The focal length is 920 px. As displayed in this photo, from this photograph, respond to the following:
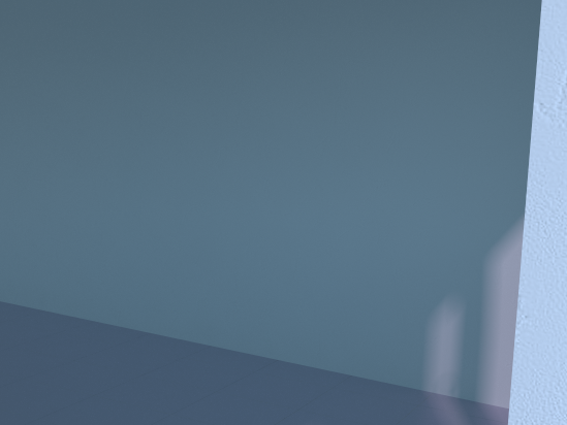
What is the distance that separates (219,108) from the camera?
14.9 ft

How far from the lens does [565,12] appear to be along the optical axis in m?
0.64

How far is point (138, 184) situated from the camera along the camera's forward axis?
4777 millimetres

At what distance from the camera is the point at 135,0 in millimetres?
4794

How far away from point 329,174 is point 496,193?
2.48ft

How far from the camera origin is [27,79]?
5103 millimetres

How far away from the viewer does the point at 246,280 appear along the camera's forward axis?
4.50 metres

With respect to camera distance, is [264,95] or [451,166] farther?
[264,95]

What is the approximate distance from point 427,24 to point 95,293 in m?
2.27

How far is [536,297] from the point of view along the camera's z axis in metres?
0.67

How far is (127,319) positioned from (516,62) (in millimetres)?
2374

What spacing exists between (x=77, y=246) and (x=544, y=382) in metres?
4.55

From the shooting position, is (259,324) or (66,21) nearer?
(259,324)

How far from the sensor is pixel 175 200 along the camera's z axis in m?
4.67

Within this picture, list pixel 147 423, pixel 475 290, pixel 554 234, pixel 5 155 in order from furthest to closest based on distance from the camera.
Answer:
1. pixel 5 155
2. pixel 475 290
3. pixel 147 423
4. pixel 554 234

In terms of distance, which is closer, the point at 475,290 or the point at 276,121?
the point at 475,290

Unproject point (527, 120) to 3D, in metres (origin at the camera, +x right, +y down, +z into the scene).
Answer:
(1.00, -0.38, 3.91)

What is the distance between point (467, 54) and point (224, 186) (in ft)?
4.26

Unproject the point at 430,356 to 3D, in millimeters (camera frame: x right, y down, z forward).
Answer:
(637, 630, 4075)

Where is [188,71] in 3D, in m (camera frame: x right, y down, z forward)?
(-0.48, -0.71, 4.63)

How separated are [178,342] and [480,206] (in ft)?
5.51

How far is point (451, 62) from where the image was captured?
13.3 feet

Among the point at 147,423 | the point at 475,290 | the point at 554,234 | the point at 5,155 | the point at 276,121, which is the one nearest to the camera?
the point at 554,234
